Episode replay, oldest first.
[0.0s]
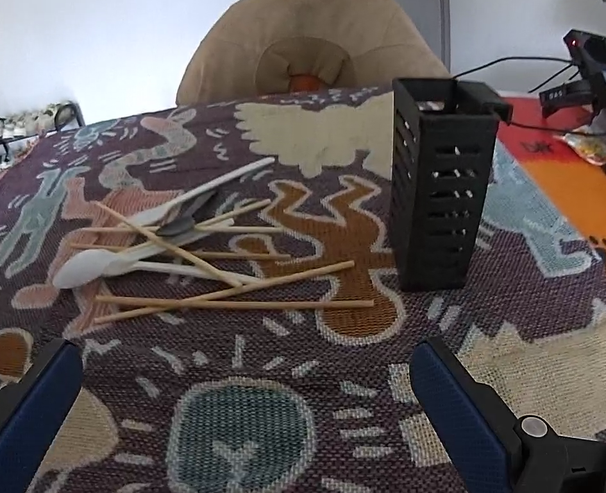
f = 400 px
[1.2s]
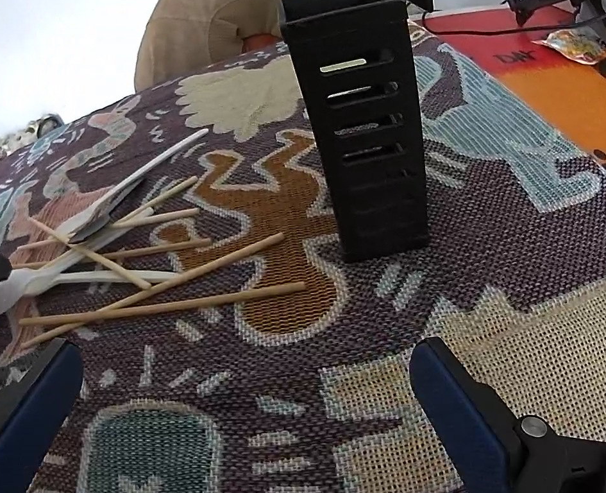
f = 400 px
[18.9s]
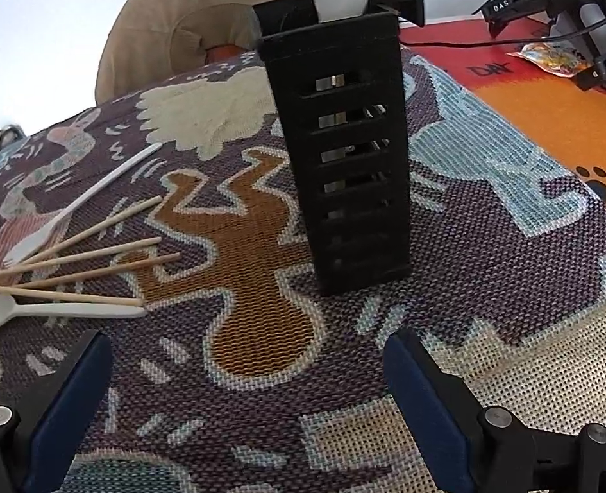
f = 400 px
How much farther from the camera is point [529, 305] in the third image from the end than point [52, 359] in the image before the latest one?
15.0 centimeters
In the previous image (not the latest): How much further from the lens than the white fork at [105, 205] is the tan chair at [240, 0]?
32.9 centimeters
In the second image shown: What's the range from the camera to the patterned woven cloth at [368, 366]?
15.7 centimeters
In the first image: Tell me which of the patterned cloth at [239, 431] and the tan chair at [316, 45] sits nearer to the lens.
The patterned cloth
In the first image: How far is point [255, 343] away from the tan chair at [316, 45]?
67.3 centimeters
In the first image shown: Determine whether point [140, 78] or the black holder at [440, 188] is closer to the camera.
The black holder at [440, 188]
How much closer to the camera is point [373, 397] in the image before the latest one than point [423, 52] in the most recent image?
24.4 centimeters
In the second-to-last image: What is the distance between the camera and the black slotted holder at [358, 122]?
14.8 centimeters
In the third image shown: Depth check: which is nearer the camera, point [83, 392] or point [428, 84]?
Point [83, 392]
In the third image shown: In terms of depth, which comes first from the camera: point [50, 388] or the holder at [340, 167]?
Point [50, 388]
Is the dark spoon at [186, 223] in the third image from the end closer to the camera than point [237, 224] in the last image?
Nope
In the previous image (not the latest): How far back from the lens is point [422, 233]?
19.1 centimeters
